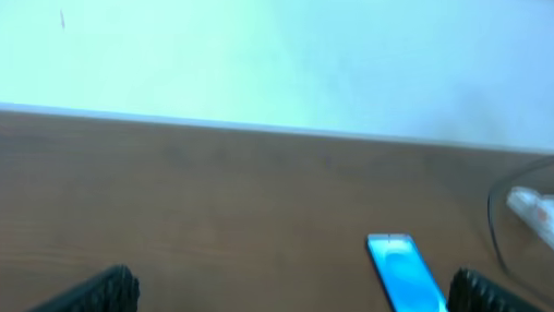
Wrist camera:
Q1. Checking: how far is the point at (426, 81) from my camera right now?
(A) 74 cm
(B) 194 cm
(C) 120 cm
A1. A

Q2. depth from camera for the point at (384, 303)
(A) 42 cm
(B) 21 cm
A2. A

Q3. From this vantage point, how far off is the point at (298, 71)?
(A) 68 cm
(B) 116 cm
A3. A

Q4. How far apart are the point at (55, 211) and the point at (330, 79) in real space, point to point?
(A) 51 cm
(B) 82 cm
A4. A

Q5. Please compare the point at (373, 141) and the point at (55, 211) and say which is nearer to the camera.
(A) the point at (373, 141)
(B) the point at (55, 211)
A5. B

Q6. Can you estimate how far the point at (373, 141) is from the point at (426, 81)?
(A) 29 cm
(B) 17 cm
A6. B

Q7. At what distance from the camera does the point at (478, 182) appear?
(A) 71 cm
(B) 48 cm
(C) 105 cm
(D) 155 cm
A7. A

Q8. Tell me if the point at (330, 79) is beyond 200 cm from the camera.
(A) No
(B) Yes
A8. A

